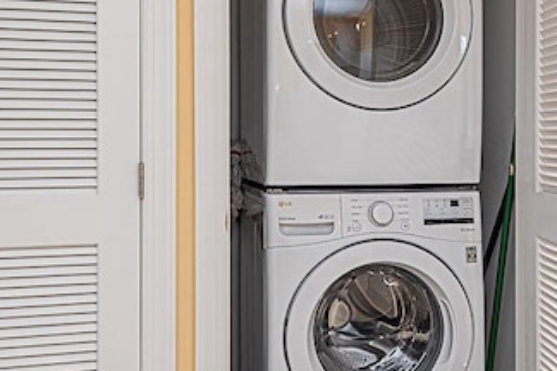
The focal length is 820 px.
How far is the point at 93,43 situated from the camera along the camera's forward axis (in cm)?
203

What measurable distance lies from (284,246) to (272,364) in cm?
32

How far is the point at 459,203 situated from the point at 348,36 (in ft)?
1.93

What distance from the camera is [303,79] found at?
227 cm

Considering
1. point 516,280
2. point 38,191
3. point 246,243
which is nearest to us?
point 38,191

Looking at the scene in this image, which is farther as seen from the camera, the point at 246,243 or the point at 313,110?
the point at 246,243

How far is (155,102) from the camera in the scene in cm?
205

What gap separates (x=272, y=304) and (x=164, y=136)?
573 millimetres

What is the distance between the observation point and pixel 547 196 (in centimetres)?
212

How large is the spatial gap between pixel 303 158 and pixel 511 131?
0.78 metres

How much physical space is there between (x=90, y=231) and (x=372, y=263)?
785 mm

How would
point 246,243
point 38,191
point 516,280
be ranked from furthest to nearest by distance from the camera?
1. point 246,243
2. point 516,280
3. point 38,191

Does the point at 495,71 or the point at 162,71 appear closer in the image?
the point at 162,71

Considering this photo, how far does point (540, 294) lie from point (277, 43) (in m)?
0.99

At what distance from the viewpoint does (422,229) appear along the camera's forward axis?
2.36m

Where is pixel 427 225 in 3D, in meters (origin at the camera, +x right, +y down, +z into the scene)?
(0.43, 0.12, 2.37)

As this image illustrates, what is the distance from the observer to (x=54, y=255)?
6.71 feet

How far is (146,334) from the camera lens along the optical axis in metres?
2.10

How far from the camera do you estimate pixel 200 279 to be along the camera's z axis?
2.12m

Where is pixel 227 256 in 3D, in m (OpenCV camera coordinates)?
(-0.13, 0.18, 2.17)

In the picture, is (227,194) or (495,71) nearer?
(227,194)

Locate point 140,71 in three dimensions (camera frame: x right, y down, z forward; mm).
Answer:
(-340, -283, 2050)

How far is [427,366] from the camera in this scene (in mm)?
2426
